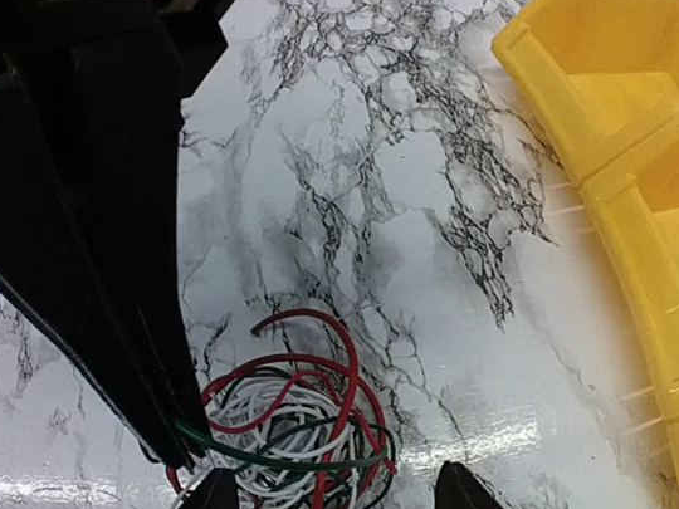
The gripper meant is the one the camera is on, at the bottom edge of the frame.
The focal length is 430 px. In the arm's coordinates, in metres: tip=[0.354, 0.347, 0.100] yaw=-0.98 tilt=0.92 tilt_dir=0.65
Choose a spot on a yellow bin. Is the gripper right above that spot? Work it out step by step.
Yellow bin: at (630, 72)
Spot straight below the gripper: (353, 483)
Offset right in the image ≈ 0.225 m
Offset up in the image ≈ 0.254 m
Image right, in the arm's axes = (cos(yaw), sin(yaw)) = (cos(-0.98), sin(-0.98)) = (0.557, -0.830)
Image up, in the arm's axes = (-sin(yaw), cos(yaw)) = (0.830, 0.557)
Move = offset right × image right + offset up × image up = 0.225 × (0.557, -0.830) + 0.254 × (0.830, 0.557) = (0.336, -0.045) m
Target = tip + move = (0.354, 0.347) + (0.336, -0.045) = (0.690, 0.302) m
Length of the move = √(0.336² + (-0.045)²) = 0.339 m
Lined up (within 0.02 m)? 0.339 ≥ 0.02, so no
